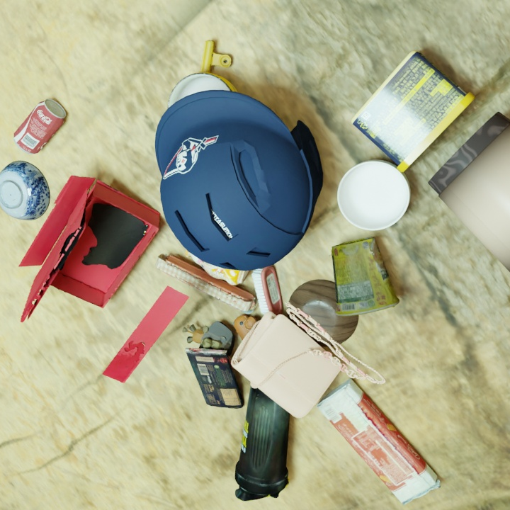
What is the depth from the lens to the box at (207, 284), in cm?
111.4
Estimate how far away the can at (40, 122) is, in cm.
114.7
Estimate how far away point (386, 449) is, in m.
1.07
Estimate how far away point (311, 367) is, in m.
0.94
